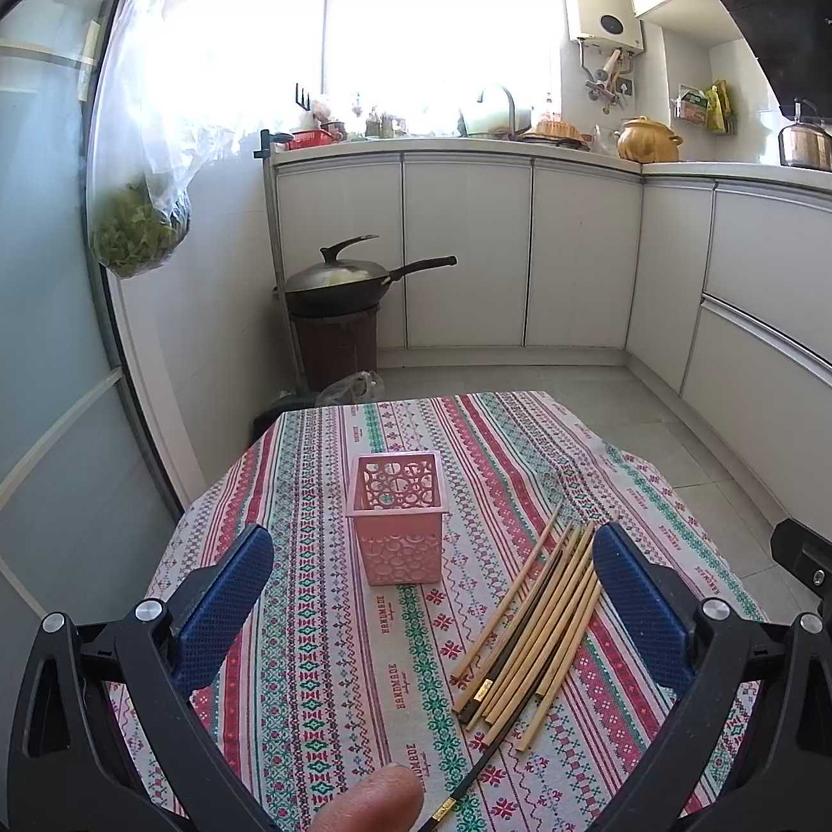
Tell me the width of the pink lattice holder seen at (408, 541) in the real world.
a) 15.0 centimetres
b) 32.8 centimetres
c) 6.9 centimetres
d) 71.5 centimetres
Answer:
c) 6.9 centimetres
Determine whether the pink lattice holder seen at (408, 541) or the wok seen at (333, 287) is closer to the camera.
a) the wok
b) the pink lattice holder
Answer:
b) the pink lattice holder
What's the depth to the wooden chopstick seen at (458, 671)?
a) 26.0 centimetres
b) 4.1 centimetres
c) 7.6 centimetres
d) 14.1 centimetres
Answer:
a) 26.0 centimetres
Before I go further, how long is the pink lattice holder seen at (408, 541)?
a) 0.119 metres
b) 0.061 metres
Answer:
a) 0.119 metres
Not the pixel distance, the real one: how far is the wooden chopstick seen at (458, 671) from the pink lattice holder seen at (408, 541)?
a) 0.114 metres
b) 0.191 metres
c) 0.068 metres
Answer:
a) 0.114 metres
